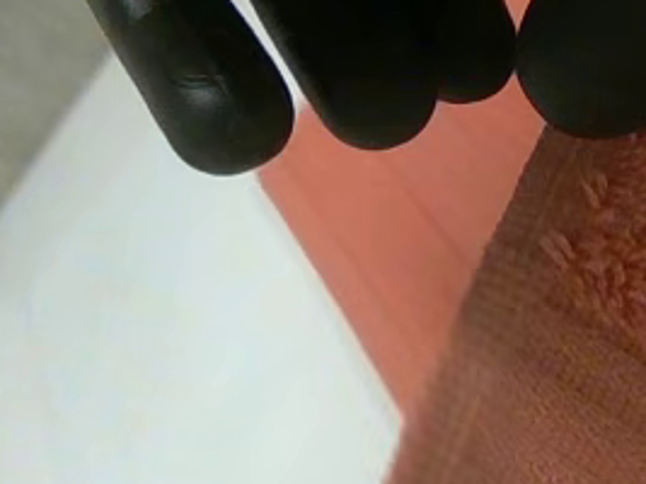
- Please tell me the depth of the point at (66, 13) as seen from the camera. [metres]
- Roughly 0.680 m
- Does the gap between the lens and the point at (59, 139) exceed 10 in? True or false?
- True
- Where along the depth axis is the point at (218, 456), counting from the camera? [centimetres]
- Roughly 37.4 cm
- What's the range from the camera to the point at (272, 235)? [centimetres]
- Roughly 41.9 cm
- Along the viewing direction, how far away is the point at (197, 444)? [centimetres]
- Roughly 38.9 cm
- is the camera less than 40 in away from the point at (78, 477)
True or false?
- True
